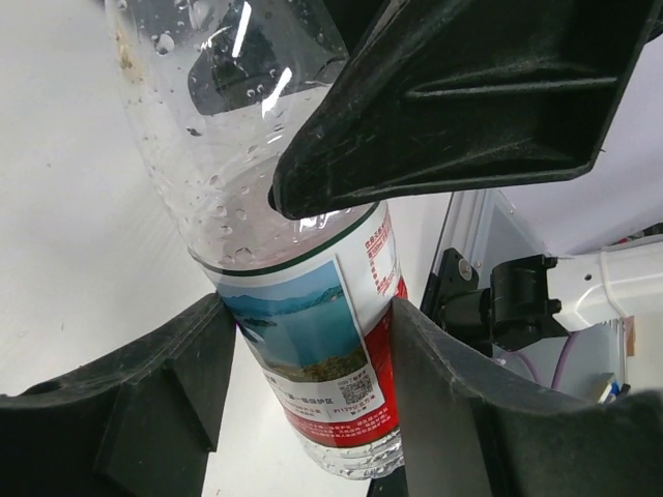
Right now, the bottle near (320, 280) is 3 cm from the gripper tips.
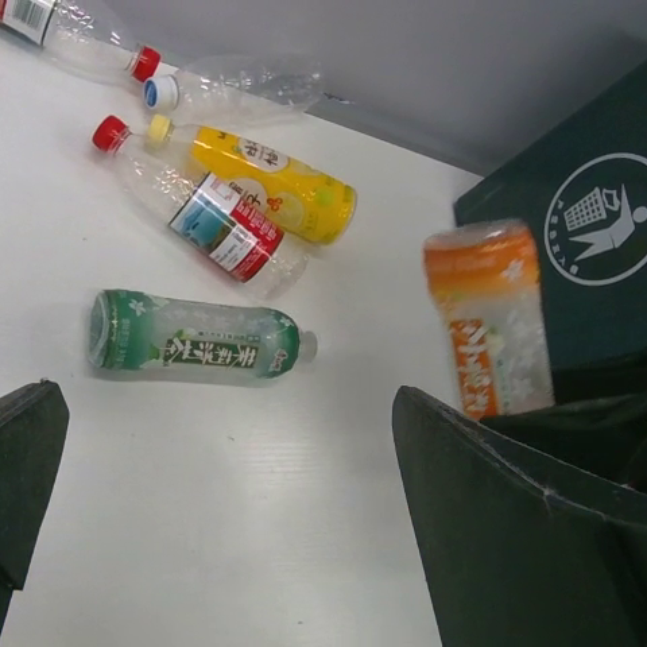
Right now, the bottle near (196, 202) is 40 cm from the gripper tips.
